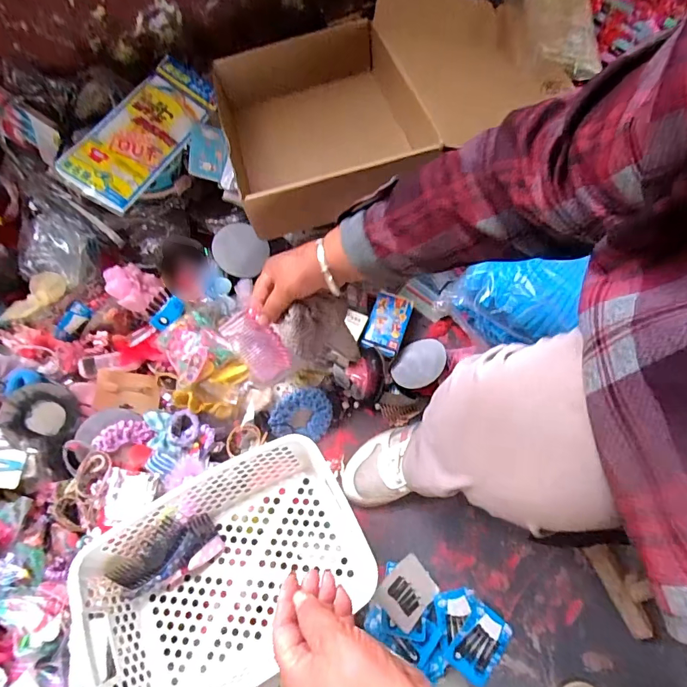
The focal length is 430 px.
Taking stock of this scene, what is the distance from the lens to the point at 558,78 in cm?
75.4

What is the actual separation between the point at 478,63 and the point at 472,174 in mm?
647

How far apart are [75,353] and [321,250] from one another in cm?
44.2

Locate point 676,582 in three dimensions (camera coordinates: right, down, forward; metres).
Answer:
(0.144, 0.103, 0.187)

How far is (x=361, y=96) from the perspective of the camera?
813mm

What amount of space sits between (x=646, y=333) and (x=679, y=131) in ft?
0.268

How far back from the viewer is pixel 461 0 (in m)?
0.766

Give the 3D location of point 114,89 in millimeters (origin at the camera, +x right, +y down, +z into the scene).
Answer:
(-368, -407, 695)

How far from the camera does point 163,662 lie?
493 mm

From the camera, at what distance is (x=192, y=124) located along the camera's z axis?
74.0cm

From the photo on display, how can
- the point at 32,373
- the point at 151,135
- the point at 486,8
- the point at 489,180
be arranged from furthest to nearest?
1. the point at 486,8
2. the point at 151,135
3. the point at 32,373
4. the point at 489,180

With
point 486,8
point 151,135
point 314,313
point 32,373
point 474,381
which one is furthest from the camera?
point 486,8

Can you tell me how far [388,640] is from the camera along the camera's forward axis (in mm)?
575

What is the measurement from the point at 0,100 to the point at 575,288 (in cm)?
100.6

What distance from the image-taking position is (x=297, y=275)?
0.467 m

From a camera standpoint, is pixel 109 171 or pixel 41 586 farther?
pixel 109 171

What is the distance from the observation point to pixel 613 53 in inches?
31.79

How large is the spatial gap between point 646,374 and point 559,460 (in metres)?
0.067

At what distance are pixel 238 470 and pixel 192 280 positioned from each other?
402 mm

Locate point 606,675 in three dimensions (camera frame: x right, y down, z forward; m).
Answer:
(0.359, 0.454, 0.593)

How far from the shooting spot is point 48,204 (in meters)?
0.671

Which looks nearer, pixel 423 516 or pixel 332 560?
pixel 332 560
